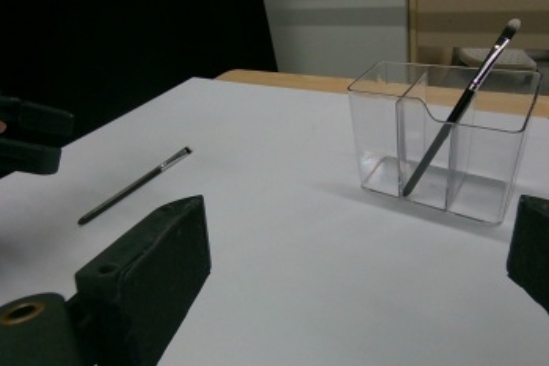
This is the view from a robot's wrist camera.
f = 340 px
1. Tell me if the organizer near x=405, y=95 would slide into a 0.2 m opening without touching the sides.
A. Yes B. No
A
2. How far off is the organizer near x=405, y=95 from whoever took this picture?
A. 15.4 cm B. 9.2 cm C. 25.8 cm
C
